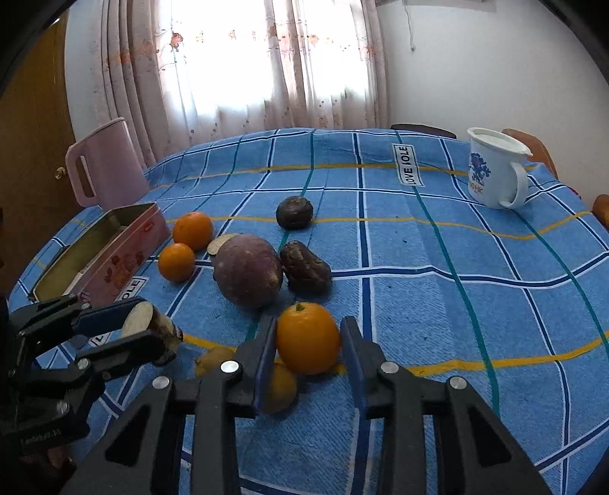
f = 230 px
measured depth of point [357, 259]: 0.187 metres
point [462, 255]-point [117, 206] closer to camera: point [462, 255]
point [234, 115] farther than point [402, 144] by: 0.753 metres
estimated depth of point [167, 253]: 0.184 metres
estimated depth of point [212, 282]: 0.191 metres
range point [117, 206] to point [462, 255]: 0.632 metres
